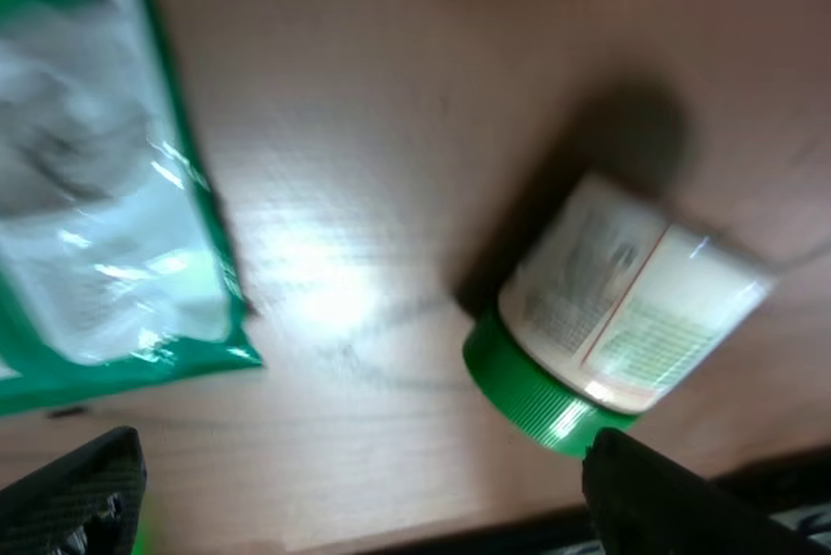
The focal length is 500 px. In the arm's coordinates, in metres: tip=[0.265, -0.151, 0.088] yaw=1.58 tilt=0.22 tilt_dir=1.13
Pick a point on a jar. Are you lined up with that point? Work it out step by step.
Jar: at (629, 294)
Spot straight below the gripper: (305, 224)
Error right in the image ≈ 0.091 m
Error up in the image ≈ -0.003 m
Image right, in the arm's axes = (cos(yaw), sin(yaw)) = (cos(1.58), sin(1.58)) = (-0.009, 1.000)
Image up, in the arm's axes = (-sin(yaw), cos(yaw)) = (-1.000, -0.009)
Move = error right * image right + error up * image up = 0.091 * (-0.009, 1.000) + (-0.003) * (-1.000, -0.009) = (0.002, 0.091) m
Target = tip + move = (0.265, -0.151) + (0.002, 0.091) = (0.267, -0.060) m
Distance to move = sqrt(0.002^2 + 0.091^2) = 0.091 m
Lined up (within 0.02 m)? 0.091 >= 0.02, so no
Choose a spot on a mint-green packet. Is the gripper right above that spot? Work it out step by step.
Mint-green packet: at (56, 299)
Spot straight below the gripper: (305, 224)
Error right in the image ≈ -0.081 m
Error up in the image ≈ -0.011 m
Image right, in the arm's axes = (cos(yaw), sin(yaw)) = (cos(1.58), sin(1.58)) = (-0.009, 1.000)
Image up, in the arm's axes = (-sin(yaw), cos(yaw)) = (-1.000, -0.009)
Move = error right * image right + error up * image up = -0.081 * (-0.009, 1.000) + (-0.011) * (-1.000, -0.009) = (0.012, -0.081) m
Target = tip + move = (0.265, -0.151) + (0.012, -0.081) = (0.277, -0.232) m
Distance to move = sqrt(0.012^2 + (-0.081)^2) = 0.082 m
Lined up (within 0.02 m)? 0.082 >= 0.02, so no
